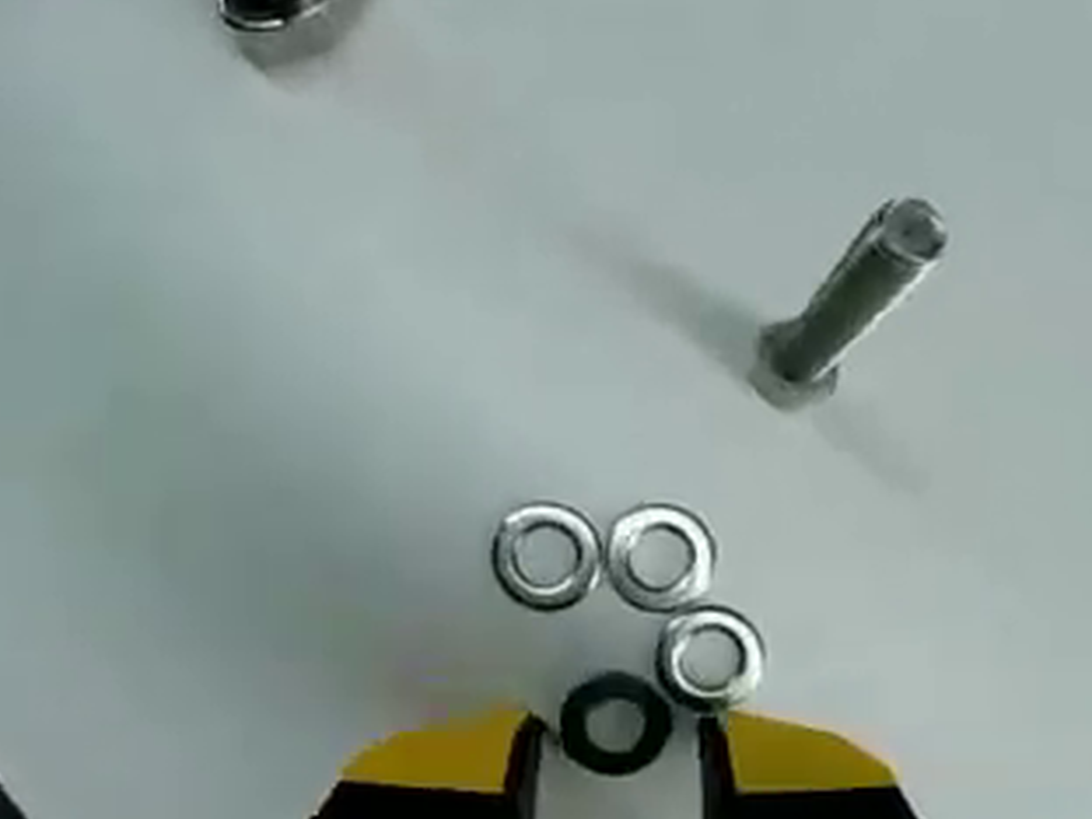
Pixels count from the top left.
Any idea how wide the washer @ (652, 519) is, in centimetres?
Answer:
2.0 centimetres
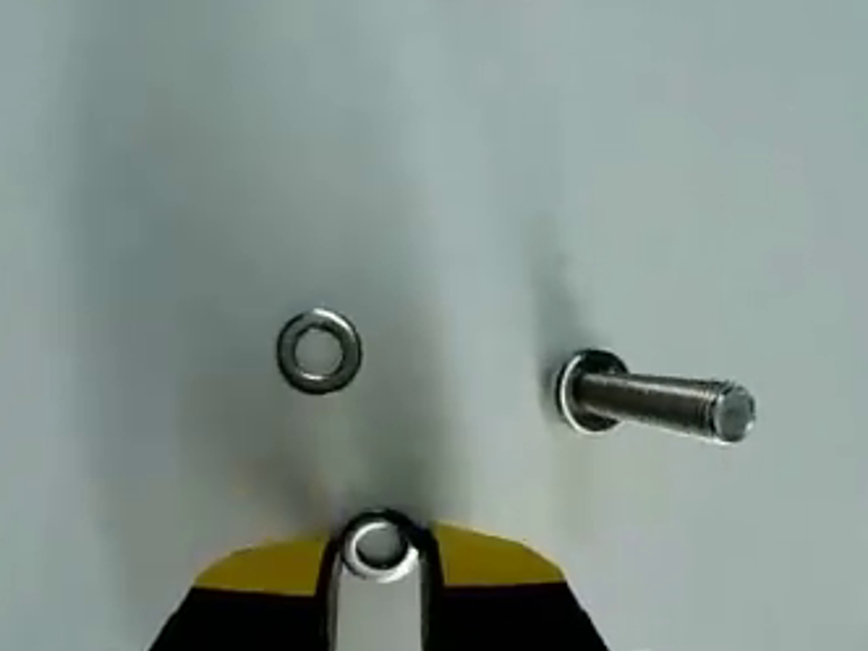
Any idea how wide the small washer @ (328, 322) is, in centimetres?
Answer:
1.9 centimetres
